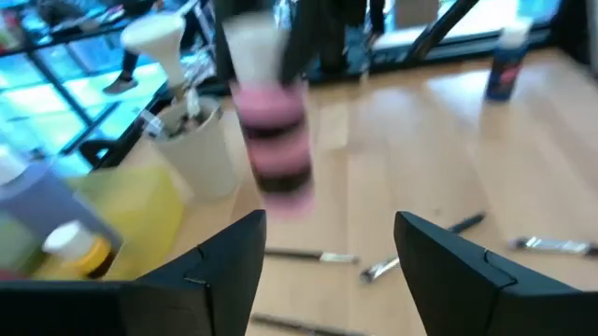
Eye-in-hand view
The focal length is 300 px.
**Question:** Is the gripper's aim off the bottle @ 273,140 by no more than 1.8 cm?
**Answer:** No.

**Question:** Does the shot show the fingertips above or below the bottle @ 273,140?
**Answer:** Below.

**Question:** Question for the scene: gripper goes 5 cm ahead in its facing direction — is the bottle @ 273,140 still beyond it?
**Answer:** No.

